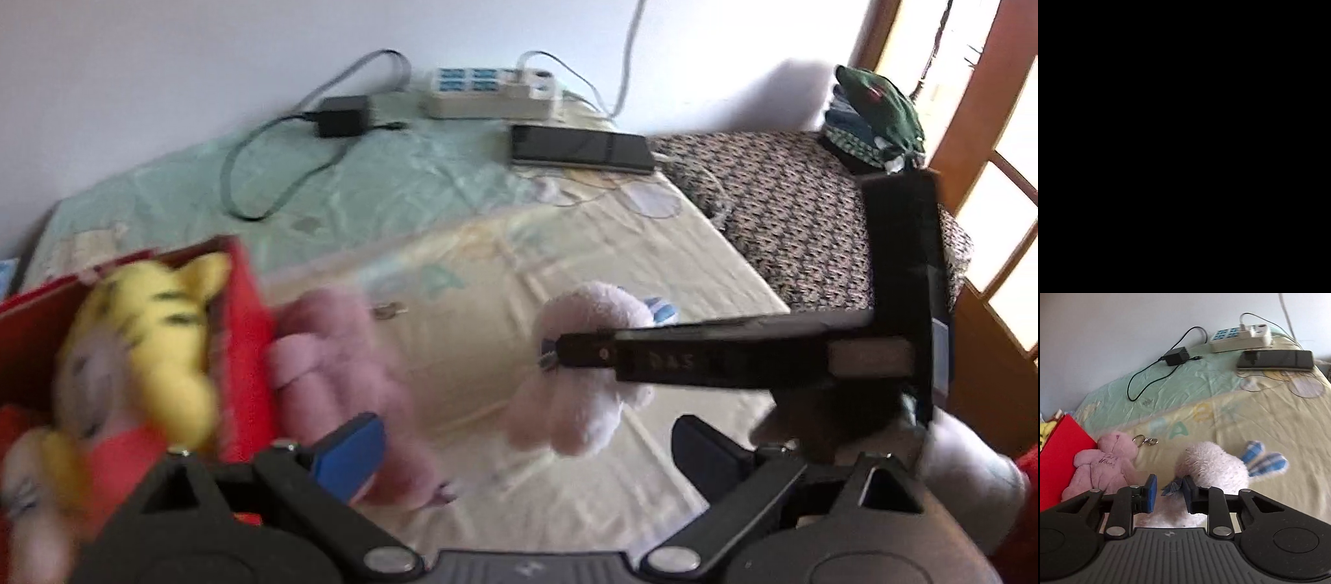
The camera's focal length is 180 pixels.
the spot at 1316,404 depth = 0.216 m
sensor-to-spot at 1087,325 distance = 0.478 m
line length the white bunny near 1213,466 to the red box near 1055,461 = 0.218 m
